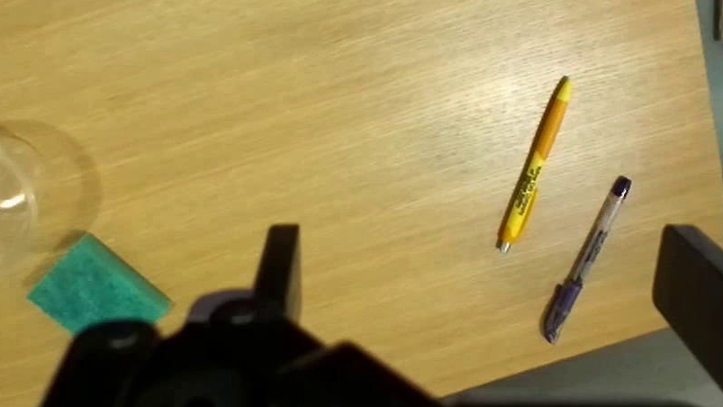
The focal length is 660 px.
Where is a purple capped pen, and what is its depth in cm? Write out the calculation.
Location: (586, 257)
Edge pixels: (544, 338), (625, 177)
Size in pixels = sqrt((625 - 544)**2 + (338 - 177)**2) = 180 px
True size ~ 14.2 cm
Distance from the camera = focal length * true size / size in pixels = 660 * 14.2 / 180 = 52.1 cm
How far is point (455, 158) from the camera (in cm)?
48.7
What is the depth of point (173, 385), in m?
0.110
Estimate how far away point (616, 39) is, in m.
0.469
